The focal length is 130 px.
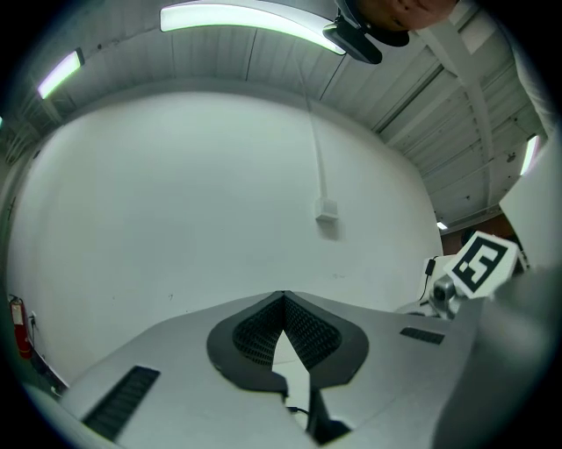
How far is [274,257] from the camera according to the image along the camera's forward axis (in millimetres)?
435

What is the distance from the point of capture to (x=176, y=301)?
30.7cm

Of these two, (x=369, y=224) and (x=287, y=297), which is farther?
(x=369, y=224)

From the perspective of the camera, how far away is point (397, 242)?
65.7 cm

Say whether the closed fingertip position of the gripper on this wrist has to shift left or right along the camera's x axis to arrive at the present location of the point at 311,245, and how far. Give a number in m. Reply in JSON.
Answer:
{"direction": "right", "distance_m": 0.109}

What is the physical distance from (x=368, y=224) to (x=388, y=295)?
396 millimetres

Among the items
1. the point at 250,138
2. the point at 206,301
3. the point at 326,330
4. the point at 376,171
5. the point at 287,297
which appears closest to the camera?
the point at 326,330

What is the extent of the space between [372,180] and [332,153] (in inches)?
13.18

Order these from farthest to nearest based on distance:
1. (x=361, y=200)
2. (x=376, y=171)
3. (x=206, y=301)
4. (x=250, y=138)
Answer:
(x=376, y=171)
(x=361, y=200)
(x=250, y=138)
(x=206, y=301)

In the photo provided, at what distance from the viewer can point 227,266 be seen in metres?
0.386

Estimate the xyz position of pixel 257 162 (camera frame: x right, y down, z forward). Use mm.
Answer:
(-96, -272, 534)

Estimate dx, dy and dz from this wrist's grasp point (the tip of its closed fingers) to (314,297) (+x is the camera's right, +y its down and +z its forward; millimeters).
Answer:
(112, 198, 310)

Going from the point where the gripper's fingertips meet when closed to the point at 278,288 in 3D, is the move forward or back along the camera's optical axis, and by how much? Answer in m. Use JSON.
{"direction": "forward", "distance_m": 0.296}

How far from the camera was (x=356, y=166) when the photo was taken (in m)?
0.748

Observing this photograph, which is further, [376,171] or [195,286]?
[376,171]

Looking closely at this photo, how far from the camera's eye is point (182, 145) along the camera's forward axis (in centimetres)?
46.3

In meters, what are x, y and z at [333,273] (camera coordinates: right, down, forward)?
(0.205, 0.184, 0.477)

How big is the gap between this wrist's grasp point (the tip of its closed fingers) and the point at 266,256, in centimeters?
32.7

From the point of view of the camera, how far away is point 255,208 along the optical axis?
0.470 m

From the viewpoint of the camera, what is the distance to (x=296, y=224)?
494mm

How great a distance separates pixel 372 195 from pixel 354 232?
340mm

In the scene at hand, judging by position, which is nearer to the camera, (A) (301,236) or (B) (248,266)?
(B) (248,266)

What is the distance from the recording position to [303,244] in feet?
1.570

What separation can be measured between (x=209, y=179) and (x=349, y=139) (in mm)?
1017

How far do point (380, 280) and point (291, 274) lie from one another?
0.478 m

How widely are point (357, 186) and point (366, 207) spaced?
13.2 cm

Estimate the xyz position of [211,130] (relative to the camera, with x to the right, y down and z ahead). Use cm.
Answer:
(-34.0, -47.2, 52.8)
